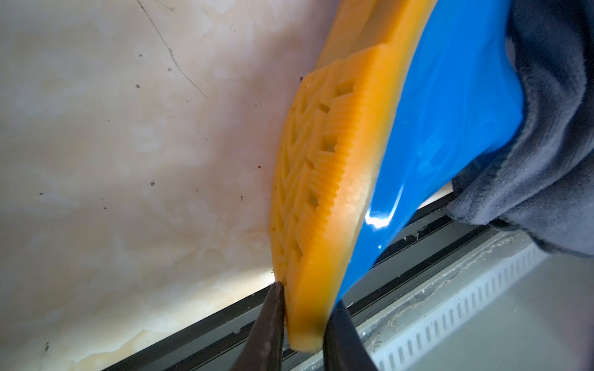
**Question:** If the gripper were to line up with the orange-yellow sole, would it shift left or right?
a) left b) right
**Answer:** b

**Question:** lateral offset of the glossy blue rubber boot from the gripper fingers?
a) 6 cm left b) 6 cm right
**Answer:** b

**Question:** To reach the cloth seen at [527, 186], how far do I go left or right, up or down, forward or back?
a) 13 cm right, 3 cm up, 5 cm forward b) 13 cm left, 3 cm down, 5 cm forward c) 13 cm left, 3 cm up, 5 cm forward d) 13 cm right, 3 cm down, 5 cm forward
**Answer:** a

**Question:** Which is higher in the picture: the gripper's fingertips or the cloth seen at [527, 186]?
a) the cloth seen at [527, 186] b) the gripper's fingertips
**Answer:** a

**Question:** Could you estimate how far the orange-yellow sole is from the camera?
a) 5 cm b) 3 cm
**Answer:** a

